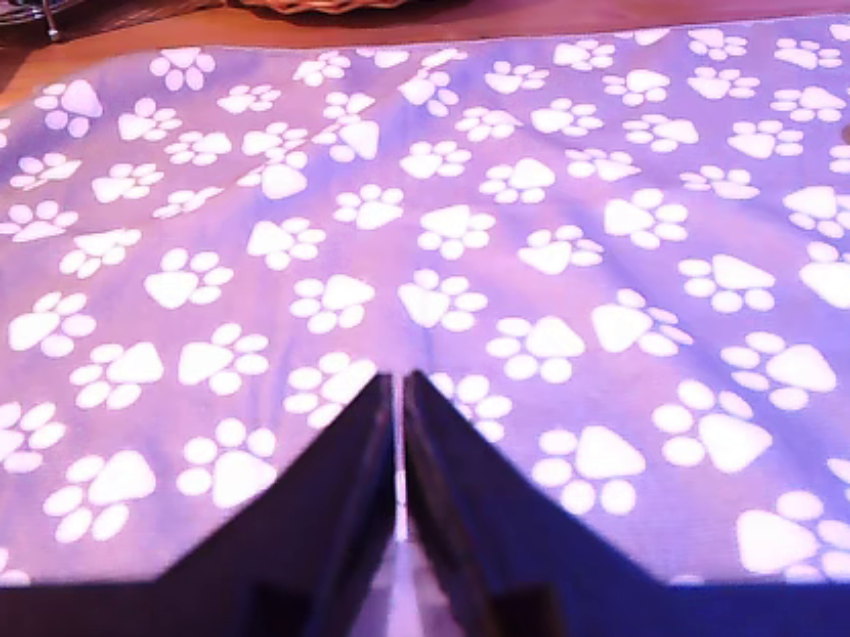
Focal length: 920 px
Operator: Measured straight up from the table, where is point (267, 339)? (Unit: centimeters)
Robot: 0.0
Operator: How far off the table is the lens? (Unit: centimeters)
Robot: 23.0
